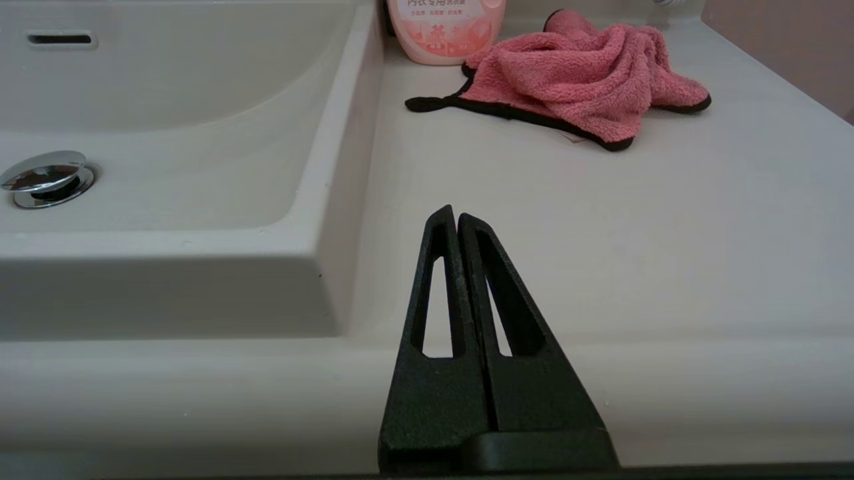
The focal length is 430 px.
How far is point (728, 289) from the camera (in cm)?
21.7
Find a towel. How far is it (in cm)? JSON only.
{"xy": [580, 73], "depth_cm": 30.0}
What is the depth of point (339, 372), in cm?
18.1
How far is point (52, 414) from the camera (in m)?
0.175
